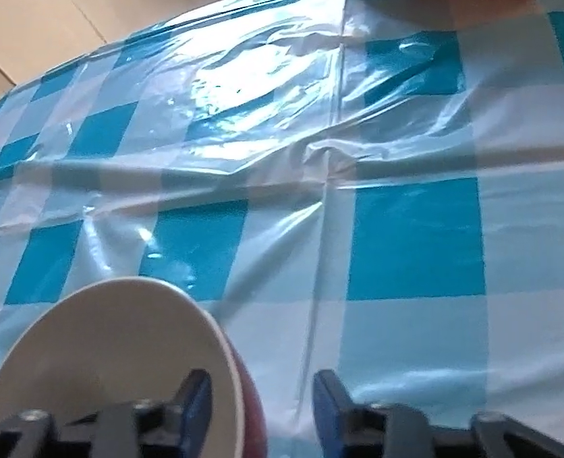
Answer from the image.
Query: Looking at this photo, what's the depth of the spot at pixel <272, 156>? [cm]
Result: 22.4 cm.
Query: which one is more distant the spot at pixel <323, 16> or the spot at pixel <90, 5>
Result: The spot at pixel <90, 5>.
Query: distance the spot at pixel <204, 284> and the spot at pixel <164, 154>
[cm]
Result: 9.2 cm.
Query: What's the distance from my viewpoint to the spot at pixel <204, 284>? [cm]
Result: 19.7 cm.
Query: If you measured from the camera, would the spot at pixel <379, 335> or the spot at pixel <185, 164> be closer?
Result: The spot at pixel <379, 335>.
